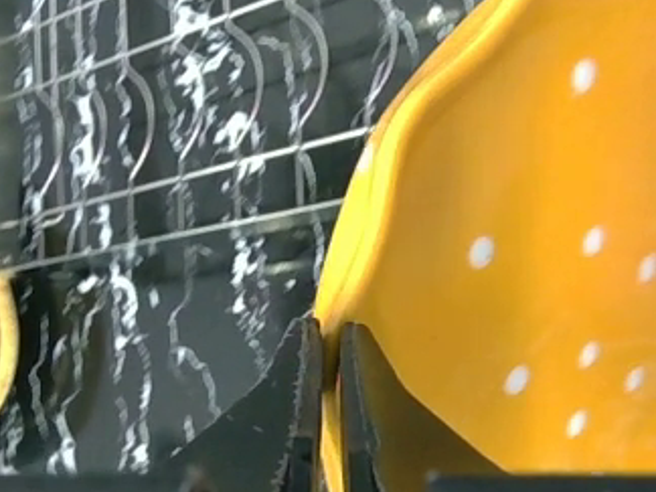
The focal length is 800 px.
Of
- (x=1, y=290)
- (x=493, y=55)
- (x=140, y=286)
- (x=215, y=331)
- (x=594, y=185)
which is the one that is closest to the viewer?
(x=493, y=55)

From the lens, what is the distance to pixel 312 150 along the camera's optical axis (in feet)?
1.435

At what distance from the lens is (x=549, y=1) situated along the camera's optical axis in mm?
166

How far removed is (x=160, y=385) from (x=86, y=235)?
12.0 cm

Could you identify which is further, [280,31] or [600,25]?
[280,31]

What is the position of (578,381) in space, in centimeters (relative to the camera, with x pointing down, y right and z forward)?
(3.2, 5.9, 18.6)

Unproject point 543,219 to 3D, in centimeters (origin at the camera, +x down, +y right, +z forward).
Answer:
(-0.6, 4.8, 17.5)

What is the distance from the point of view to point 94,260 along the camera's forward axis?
52.4 centimetres

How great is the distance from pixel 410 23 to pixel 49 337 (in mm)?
319

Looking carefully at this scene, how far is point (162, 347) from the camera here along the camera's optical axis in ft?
1.587

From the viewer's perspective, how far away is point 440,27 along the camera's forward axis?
402mm

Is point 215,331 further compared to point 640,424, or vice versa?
point 215,331

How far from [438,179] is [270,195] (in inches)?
11.64

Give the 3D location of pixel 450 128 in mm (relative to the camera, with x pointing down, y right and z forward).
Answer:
(-24, 25, 160)

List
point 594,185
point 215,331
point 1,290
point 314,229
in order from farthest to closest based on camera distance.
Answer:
1. point 1,290
2. point 215,331
3. point 314,229
4. point 594,185

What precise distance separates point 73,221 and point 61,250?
0.85 inches

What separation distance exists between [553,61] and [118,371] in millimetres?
396

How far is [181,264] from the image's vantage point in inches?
18.97

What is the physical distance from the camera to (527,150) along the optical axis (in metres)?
0.171

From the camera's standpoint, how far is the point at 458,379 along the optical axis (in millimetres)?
168

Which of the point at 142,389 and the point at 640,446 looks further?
the point at 142,389

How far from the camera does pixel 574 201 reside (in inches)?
7.05
